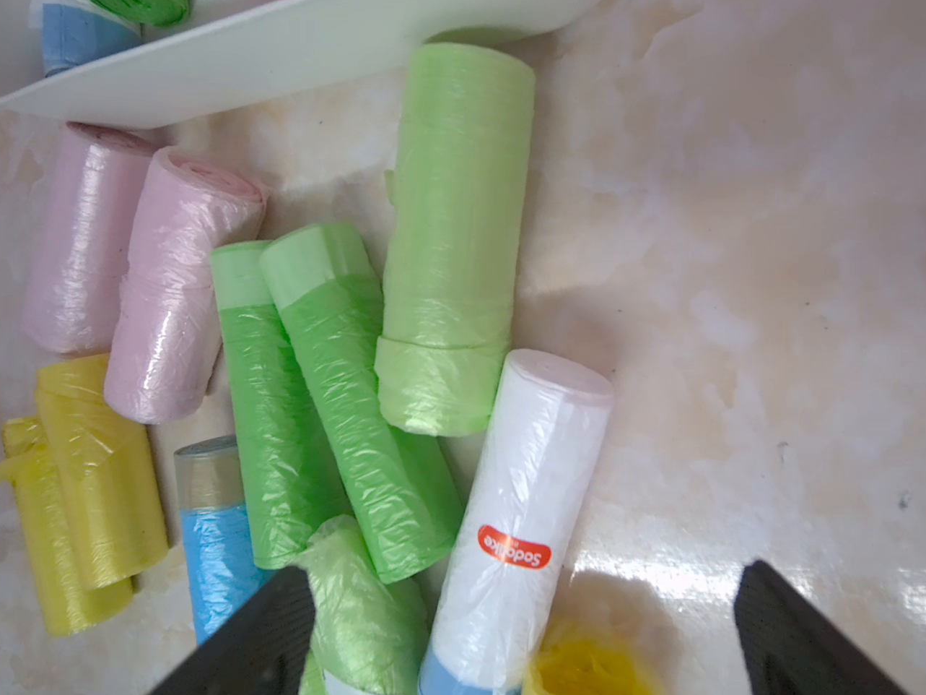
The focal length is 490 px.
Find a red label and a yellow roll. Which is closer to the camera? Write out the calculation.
Red label: pixel (514, 551), depth: about 18.1 cm
Yellow roll: pixel (99, 446), depth: about 29.1 cm
Depths: 18.1 < 29.1
Answer: red label
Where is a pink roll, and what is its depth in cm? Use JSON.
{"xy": [201, 208], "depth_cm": 23.6}
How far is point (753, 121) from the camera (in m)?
0.177
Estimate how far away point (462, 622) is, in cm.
18.9
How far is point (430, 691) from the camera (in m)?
0.199
